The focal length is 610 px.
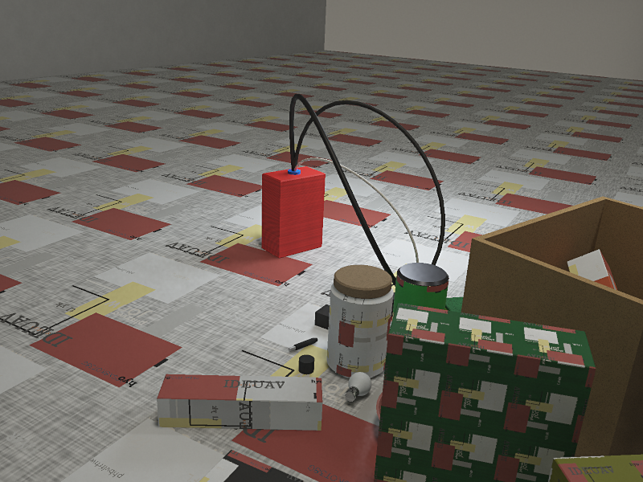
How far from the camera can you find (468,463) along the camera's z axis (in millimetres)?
529

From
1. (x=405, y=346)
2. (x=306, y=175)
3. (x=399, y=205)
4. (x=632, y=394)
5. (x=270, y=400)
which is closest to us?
(x=405, y=346)

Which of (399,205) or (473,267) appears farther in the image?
(399,205)

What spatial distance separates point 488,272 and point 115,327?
1.792ft

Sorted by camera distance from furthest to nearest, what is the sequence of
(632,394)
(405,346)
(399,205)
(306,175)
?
(399,205) → (306,175) → (632,394) → (405,346)

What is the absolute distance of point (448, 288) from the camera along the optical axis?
1.08 meters

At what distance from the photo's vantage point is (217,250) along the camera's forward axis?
1.19m

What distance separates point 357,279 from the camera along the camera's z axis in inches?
30.85

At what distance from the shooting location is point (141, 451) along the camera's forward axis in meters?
0.67

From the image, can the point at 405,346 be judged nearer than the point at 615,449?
Yes

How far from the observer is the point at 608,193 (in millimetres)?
1685

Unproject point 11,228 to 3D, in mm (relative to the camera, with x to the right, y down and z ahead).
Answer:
(-632, -25, 1250)

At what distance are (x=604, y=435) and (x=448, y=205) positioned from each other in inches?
37.27

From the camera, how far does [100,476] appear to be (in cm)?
63.1

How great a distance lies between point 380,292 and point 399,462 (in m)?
0.26

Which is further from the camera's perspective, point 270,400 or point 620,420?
point 270,400

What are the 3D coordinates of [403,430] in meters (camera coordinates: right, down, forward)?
(0.071, 0.165, 0.534)

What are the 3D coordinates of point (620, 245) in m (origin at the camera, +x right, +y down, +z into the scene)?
(0.421, 0.006, 0.865)

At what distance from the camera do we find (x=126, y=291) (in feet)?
3.33

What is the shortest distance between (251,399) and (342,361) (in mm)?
152

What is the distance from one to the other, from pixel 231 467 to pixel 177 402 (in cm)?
11.6

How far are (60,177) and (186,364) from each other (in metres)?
0.97

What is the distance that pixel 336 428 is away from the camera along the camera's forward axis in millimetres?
717
